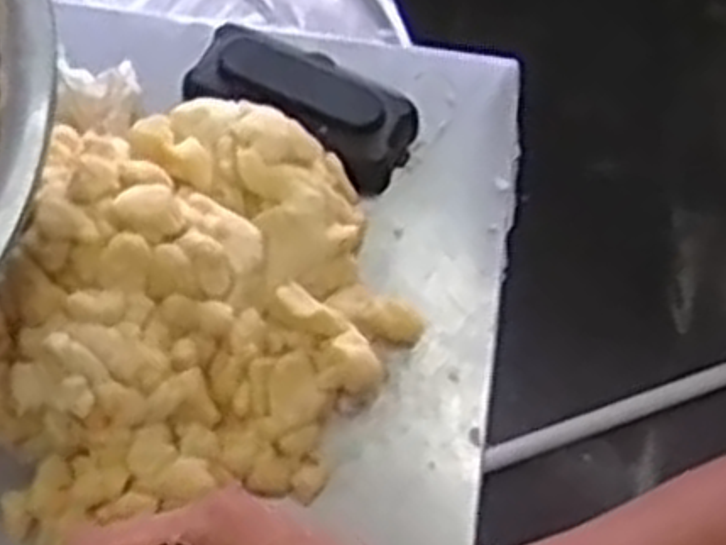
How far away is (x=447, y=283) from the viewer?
60.0cm

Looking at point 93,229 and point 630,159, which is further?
point 630,159

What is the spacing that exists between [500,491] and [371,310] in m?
0.98

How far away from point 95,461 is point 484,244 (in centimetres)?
21.4

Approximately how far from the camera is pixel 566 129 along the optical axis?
1.82 m

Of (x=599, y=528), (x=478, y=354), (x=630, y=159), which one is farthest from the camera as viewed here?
(x=630, y=159)

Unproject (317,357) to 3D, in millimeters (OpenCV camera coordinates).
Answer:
(-20, 37, 543)

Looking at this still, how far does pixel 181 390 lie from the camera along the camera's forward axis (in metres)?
0.52

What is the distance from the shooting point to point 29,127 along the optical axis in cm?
48.8

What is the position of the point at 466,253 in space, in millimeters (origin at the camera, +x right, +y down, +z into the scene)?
(49, -9, 611)

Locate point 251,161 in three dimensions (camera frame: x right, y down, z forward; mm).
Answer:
(-49, -48, 565)

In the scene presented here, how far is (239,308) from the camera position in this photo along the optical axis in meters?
0.54

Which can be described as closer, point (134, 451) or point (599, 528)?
point (599, 528)

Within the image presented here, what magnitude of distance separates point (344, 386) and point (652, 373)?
134.9 centimetres

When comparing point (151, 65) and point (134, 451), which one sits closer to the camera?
point (134, 451)

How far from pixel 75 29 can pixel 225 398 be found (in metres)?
0.22

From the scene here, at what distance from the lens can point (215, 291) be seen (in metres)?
0.53

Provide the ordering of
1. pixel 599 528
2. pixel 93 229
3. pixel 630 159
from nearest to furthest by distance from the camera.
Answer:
pixel 599 528
pixel 93 229
pixel 630 159

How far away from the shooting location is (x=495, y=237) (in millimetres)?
617

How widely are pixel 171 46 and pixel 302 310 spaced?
0.18m

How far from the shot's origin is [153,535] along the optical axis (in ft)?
1.31

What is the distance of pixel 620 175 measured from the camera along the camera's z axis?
182.4cm

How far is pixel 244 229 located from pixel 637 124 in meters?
1.35
